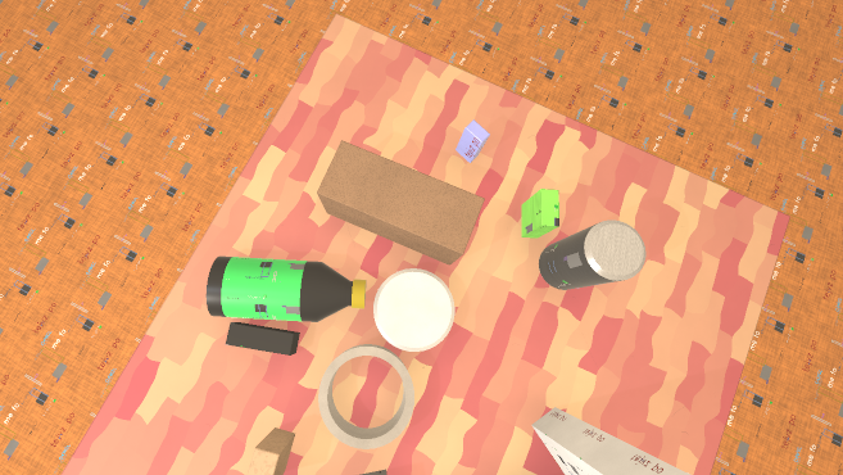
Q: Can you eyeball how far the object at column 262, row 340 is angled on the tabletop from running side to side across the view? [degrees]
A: 8
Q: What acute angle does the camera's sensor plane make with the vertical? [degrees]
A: 79
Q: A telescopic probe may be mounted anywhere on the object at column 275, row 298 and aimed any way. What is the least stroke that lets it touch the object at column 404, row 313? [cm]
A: 1
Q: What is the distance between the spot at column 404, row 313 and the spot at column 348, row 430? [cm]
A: 13
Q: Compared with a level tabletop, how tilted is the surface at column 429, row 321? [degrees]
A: 0
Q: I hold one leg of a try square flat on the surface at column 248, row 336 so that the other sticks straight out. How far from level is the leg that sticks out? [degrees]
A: 90
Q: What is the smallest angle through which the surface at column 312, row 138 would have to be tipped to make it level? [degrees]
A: 0
